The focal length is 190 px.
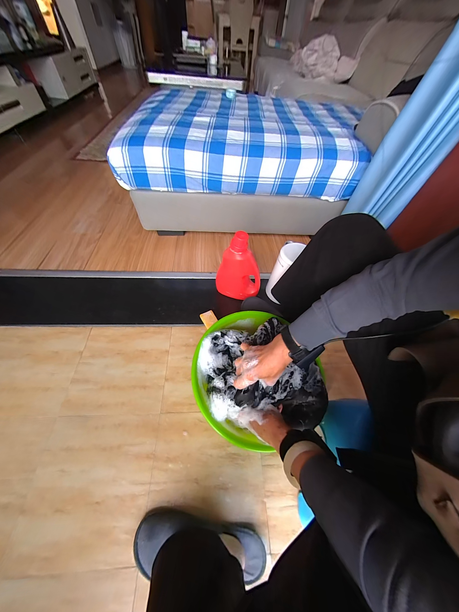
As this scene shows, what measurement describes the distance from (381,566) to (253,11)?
2.226 metres

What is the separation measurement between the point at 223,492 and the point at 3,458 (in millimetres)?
577

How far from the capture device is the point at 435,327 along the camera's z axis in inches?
12.66

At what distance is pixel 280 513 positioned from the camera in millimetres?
493

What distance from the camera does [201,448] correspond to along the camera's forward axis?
560 millimetres

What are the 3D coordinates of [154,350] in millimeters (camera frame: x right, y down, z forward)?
(-270, 161, 700)

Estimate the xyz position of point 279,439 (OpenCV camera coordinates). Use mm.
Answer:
(97, 259, 376)

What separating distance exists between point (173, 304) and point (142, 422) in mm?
417

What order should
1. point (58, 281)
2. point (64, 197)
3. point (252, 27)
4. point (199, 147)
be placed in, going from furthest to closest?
point (252, 27) > point (64, 197) > point (58, 281) > point (199, 147)

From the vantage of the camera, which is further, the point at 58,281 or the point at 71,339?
the point at 58,281

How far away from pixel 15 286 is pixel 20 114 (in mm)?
1298

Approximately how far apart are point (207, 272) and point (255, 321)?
0.373 m

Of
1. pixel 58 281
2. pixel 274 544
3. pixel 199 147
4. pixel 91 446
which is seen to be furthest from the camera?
pixel 58 281

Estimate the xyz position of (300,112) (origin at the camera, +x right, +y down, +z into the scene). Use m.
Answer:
(0.313, -0.858, 0.863)

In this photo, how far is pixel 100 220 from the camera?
1.010 metres

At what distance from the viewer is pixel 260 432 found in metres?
0.434

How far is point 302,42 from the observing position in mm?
1097

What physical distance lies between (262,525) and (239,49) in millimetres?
2762

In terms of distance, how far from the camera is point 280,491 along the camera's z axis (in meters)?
0.514

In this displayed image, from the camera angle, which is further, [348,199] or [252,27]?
[252,27]

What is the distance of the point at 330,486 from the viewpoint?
258mm

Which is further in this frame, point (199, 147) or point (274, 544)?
point (199, 147)

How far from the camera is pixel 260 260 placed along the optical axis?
3.172ft
